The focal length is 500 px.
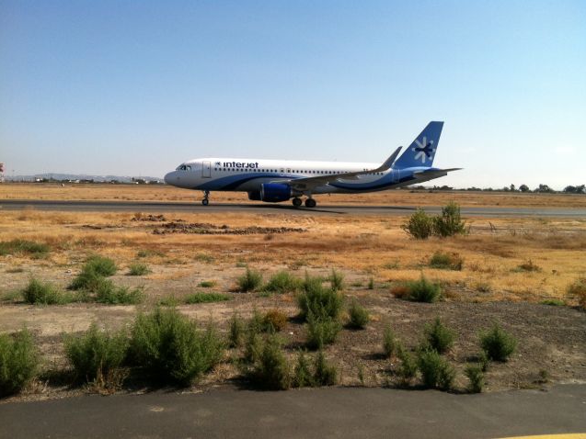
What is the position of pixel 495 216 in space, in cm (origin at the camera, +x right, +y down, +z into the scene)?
(1661, -26, 4083)

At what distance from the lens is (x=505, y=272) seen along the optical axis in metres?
14.0

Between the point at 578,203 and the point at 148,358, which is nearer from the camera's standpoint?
the point at 148,358

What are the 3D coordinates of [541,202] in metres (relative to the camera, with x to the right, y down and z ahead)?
(37.80, -2.59, 75.72)

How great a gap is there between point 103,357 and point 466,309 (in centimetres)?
645

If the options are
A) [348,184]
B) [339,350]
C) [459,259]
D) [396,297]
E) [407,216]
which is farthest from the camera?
[348,184]

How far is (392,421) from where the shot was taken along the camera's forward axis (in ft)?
15.3

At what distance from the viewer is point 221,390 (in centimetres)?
528

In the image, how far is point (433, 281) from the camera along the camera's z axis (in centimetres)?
1196

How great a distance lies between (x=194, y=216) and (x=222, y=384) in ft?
88.8

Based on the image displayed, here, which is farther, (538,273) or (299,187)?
(299,187)

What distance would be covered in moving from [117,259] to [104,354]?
32.2 ft

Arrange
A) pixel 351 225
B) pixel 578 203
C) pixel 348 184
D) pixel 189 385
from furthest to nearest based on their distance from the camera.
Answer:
pixel 578 203, pixel 348 184, pixel 351 225, pixel 189 385

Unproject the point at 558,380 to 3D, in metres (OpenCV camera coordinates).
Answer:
(3.14, 1.91, 5.88)

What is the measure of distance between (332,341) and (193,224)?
20.3m

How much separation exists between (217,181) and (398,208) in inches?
703

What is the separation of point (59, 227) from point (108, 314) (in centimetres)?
1797

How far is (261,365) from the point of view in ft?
18.2

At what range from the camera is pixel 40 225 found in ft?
80.4

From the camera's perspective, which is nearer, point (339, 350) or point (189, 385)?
point (189, 385)

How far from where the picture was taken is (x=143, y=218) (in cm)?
2930

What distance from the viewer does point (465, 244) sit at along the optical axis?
21226 mm

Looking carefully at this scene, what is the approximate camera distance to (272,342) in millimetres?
5789
